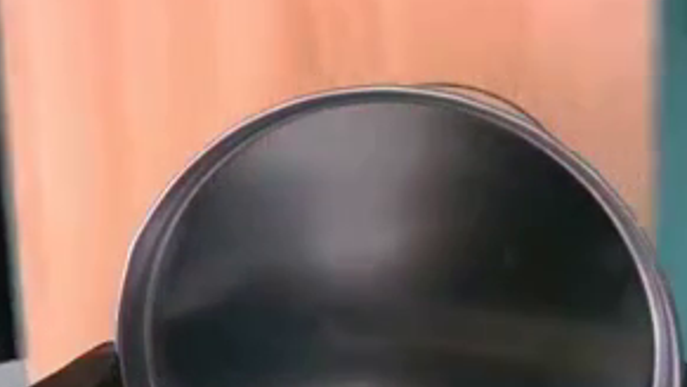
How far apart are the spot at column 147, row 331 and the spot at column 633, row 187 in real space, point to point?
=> Approximately 14 cm.
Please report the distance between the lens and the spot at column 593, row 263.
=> Approximately 9 cm.
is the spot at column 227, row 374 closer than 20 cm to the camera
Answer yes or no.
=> Yes.
